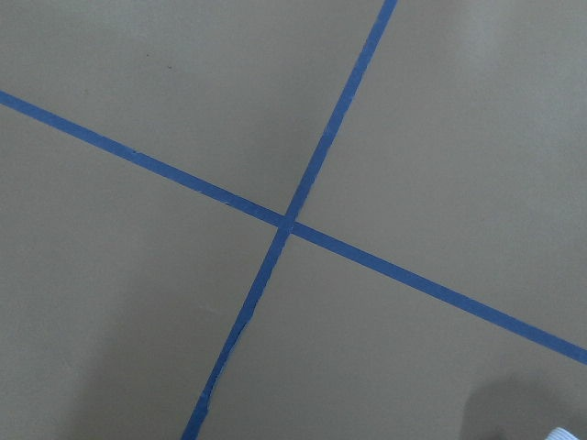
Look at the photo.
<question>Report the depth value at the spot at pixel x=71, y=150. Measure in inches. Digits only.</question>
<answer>13.4</answer>
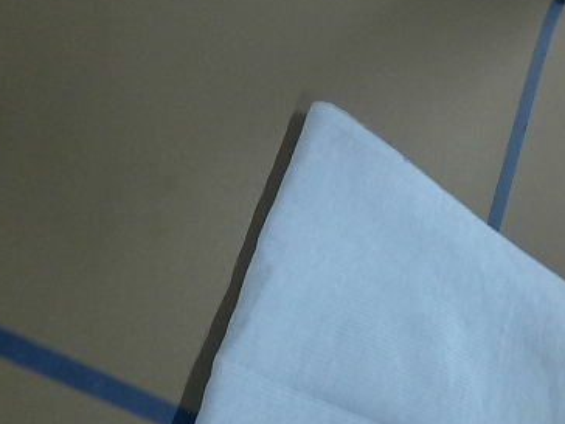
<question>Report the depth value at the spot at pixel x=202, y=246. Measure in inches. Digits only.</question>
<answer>11.9</answer>
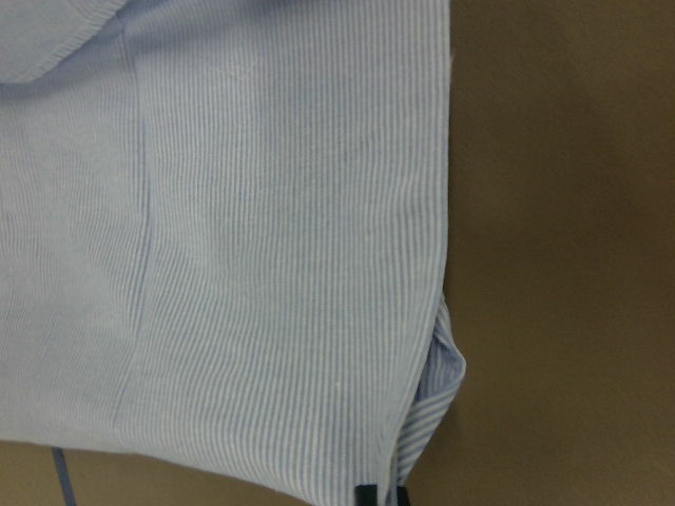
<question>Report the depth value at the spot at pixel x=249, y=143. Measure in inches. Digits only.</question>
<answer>8.5</answer>
